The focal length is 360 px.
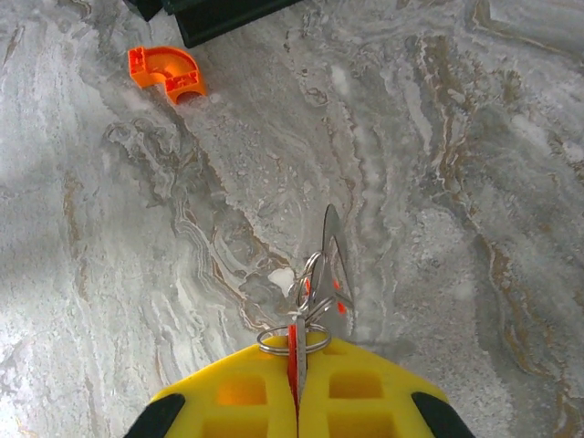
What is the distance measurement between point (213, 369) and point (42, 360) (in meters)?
0.286

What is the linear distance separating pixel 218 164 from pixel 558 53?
0.293 m

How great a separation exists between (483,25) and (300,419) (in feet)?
1.175

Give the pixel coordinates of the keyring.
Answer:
[301, 330]

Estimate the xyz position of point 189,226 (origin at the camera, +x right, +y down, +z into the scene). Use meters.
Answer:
(-0.085, 0.006, 0.293)

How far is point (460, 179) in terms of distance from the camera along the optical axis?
0.880 ft

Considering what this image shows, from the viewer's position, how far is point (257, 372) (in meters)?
0.072

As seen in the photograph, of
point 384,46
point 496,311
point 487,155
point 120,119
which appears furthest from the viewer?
point 120,119

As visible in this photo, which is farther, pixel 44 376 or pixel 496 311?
pixel 44 376

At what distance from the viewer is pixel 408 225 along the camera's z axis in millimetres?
264

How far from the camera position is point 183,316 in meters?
0.271

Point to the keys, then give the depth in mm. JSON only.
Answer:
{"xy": [292, 360], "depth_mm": 76}

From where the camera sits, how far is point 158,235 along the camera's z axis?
11.60 inches

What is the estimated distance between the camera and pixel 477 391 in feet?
0.740

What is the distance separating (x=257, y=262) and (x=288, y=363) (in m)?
0.200

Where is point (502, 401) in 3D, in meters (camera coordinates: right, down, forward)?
(0.132, 0.114, 0.222)

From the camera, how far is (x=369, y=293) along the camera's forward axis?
0.834ft

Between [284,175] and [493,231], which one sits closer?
[493,231]

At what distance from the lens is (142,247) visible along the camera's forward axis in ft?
0.964

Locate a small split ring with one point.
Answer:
[322,345]
